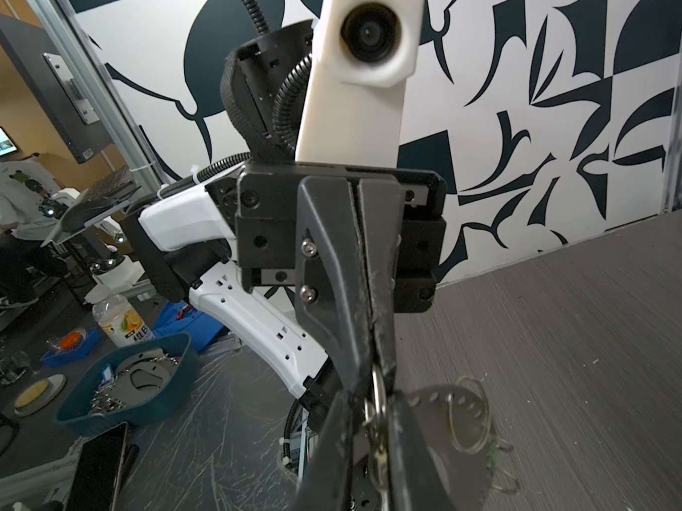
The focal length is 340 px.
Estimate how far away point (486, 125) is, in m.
0.66
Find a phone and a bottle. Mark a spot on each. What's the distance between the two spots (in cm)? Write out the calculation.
Phone: at (95, 487), depth ~ 52.8 cm
Bottle: at (118, 318), depth ~ 72.9 cm
Gap across the image ~ 22.3 cm
Depth gap = 72.9 - 52.8 = 20.1 cm
Distance = sqrt(gap across the image**2 + depth gap**2) = sqrt(22.3**2 + 20.1**2) = 30.0 cm
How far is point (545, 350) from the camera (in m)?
0.54
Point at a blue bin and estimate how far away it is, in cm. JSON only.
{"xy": [155, 410], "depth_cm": 61.9}
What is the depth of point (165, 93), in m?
0.57
